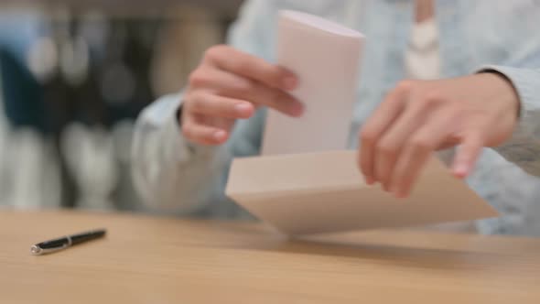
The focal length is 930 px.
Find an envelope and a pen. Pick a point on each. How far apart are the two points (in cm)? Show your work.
Envelope: at (345, 195), depth ~ 79.3 cm
Pen: at (65, 242), depth ~ 80.3 cm
Gap in the image plane ~ 24.3 cm
Depth gap = 80.3 - 79.3 = 1.0 cm
Straight-line distance = sqrt(gap in the image plane**2 + depth gap**2) = sqrt(24.3**2 + 1.0**2) = 24.3 cm
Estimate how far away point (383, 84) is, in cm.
120.1
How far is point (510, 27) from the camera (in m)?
1.108
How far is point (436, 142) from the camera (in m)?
0.694
